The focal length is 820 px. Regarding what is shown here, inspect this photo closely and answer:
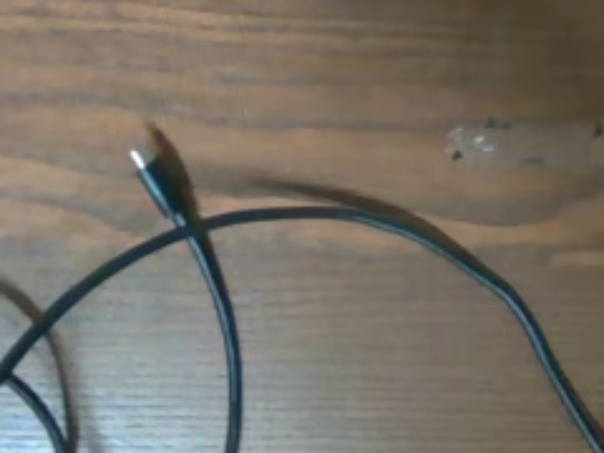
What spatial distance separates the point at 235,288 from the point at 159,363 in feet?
0.128

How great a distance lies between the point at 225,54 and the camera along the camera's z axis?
0.997 ft

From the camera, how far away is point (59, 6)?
30.0 centimetres

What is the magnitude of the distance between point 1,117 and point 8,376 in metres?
0.094

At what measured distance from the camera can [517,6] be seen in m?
0.313

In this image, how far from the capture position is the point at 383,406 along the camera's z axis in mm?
303

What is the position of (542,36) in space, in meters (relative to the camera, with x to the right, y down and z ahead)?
(0.092, -0.072, 0.313)

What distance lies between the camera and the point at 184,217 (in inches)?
11.67

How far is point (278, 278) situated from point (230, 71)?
0.256 ft

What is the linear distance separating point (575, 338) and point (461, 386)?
48mm

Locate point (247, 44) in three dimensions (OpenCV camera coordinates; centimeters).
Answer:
(-2.0, -6.7, 30.5)

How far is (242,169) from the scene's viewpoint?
303mm

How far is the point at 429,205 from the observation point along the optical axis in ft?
1.008

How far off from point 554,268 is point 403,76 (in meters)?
0.092

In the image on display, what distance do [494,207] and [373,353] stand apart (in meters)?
0.072

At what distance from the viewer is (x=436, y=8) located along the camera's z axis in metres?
0.310

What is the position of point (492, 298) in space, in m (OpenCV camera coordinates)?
(0.072, 0.027, 0.307)

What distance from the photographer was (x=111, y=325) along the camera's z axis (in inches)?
11.69
